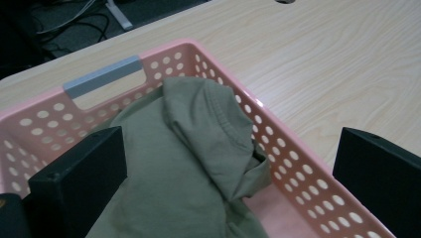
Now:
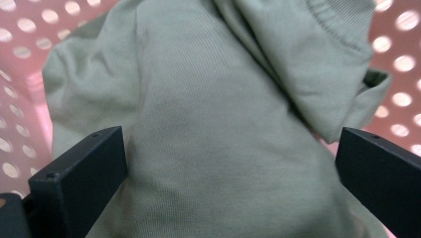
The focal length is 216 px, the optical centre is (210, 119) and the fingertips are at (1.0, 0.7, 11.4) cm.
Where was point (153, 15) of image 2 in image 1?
[135, 129]
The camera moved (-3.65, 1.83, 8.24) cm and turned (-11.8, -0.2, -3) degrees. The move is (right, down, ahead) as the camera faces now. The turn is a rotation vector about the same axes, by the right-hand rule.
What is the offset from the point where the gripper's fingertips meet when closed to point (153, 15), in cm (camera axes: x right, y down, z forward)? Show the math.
Match in image 1: (135, 129)
Lens distortion: small
Corrected for the turn = (135, 129) rotated by (11.8, 0.2, 3) degrees = (136, 80)
Shift in y = 80 - 15 = 65 px
Pixels from centre = 80 - 119 = -39 px
Depth = (focal length * move down - pixels from centre * move ahead) / shift = (216 * 1.83 - (-39) * 8.24) / 65 = (395.28 - (-321.36)) / 65 = 716.64 / 65 = 11.0 cm
Right of the camera = (x - centre x) * depth / focal length = (153 - 210) * 11.0 / 216 = -2.9 cm
Down from the camera = (y - centre y) * depth / focal length = (15 - 119) * 11.0 / 216 = -5.3 cm
From the fingertips = (right, down, depth) - fingertips = (-2.9, -5.3, 11.0) - (1.0, 0.7, 11.4) = (-3.9, -6.0, -0.4) cm
Would closing now pinch that exact spot? no
